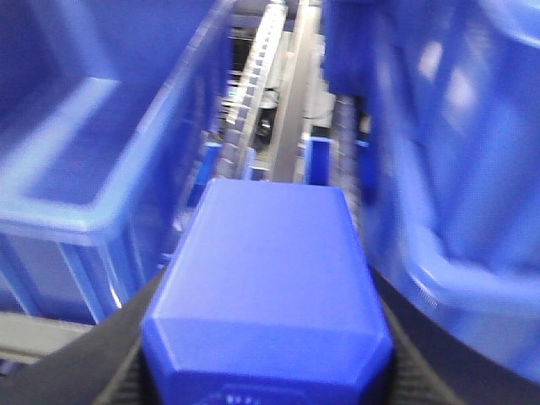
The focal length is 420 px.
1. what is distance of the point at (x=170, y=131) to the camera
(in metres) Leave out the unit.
0.388
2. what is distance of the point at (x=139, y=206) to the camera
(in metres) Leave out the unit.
0.341
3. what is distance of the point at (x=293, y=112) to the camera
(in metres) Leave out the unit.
0.654
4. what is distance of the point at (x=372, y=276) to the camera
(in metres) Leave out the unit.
0.099
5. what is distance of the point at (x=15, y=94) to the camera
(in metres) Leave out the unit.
0.659
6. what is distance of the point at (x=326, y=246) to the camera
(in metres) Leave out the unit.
0.098
